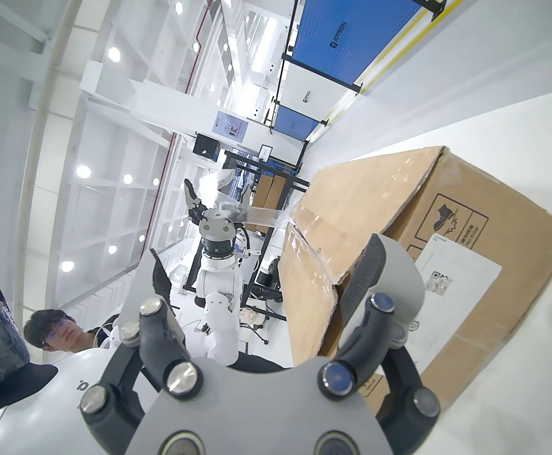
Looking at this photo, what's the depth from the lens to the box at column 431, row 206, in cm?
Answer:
13.7
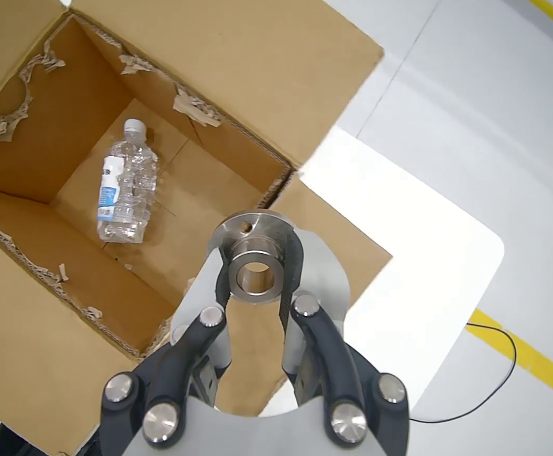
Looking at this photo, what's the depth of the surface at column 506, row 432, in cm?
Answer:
95.5
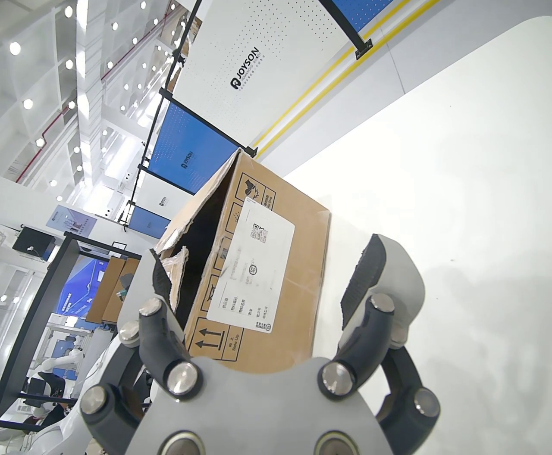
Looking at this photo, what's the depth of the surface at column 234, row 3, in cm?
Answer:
136.7
